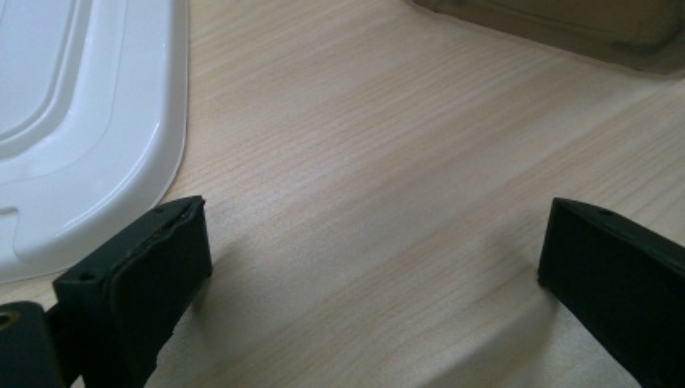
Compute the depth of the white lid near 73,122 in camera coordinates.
Maybe 4.5 in.
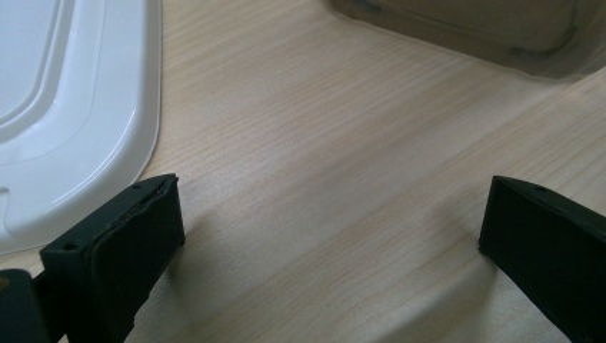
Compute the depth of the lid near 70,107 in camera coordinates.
Maybe 4.4 in.
